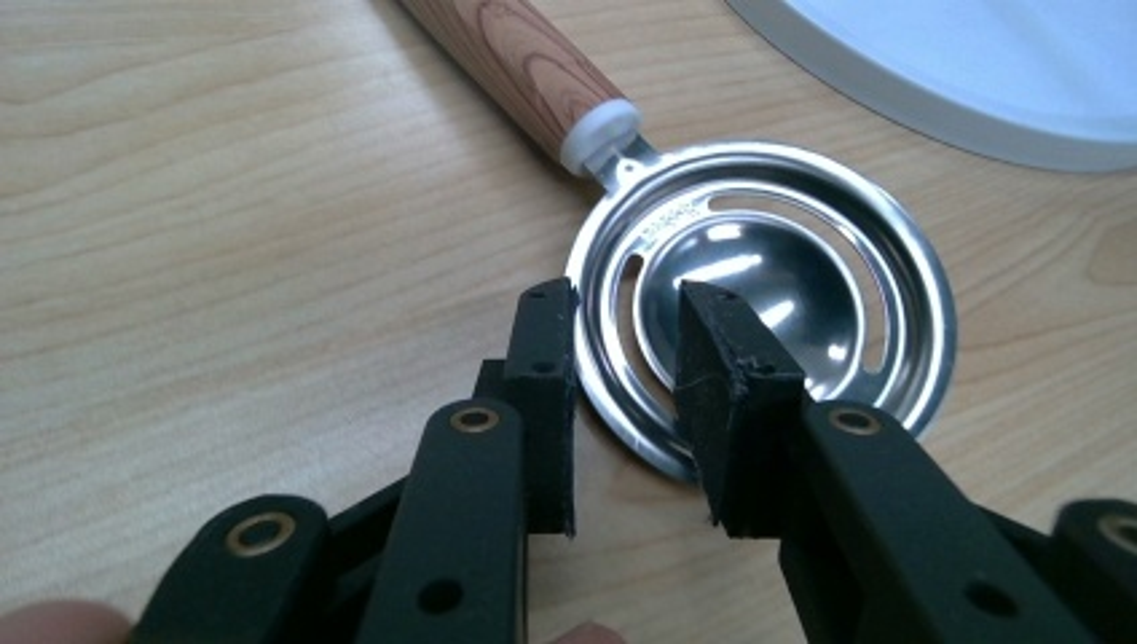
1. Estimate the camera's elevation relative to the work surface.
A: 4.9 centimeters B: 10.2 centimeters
B
